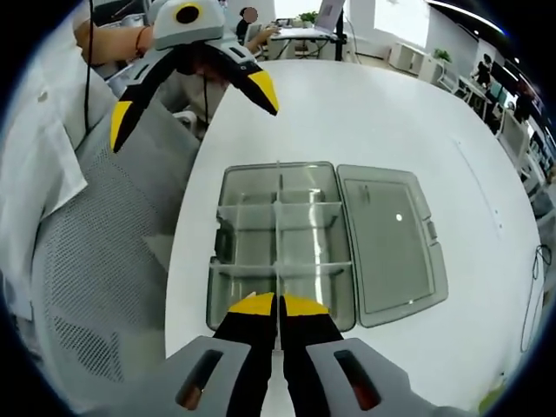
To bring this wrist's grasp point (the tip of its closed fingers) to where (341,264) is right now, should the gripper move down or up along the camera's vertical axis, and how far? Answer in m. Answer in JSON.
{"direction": "up", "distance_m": 0.023}

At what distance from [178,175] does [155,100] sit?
0.137 m

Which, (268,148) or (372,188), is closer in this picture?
(372,188)

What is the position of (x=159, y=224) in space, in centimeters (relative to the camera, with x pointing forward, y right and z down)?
(21.6, -16.5, 1.7)

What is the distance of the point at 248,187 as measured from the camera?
0.688ft

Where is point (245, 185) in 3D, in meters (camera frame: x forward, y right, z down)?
(0.205, -0.038, -0.031)

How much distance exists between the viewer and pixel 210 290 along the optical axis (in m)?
0.131

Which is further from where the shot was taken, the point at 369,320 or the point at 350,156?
the point at 350,156

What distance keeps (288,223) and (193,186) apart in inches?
5.88

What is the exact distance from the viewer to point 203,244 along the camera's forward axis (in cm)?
19.9

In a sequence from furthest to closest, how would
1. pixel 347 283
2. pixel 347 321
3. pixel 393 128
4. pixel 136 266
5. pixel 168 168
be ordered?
pixel 393 128 → pixel 168 168 → pixel 136 266 → pixel 347 283 → pixel 347 321

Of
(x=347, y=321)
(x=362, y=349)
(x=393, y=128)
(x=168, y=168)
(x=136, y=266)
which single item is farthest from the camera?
(x=393, y=128)

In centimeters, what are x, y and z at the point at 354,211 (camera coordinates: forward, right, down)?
(17.5, 7.6, -0.1)

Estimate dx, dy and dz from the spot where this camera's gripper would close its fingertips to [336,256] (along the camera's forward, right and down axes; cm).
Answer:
(4.3, 5.2, -1.9)

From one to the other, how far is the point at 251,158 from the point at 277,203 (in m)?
0.127

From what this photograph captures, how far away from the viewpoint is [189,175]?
0.891ft

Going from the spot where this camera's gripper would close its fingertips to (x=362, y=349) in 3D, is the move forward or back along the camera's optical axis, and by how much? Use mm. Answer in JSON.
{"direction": "back", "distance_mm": 78}

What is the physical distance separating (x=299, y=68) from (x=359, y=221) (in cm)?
55.2

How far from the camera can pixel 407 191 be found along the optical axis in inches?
7.24

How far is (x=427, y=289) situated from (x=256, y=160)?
27.2 centimetres

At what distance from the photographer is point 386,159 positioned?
0.795 feet

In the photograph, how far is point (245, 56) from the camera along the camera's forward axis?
13.4cm

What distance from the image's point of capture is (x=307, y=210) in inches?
6.59

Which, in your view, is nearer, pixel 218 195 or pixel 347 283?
pixel 347 283

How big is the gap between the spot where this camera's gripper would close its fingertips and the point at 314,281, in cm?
5.5

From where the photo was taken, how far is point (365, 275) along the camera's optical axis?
0.476 feet

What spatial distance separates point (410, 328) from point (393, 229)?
0.382 feet
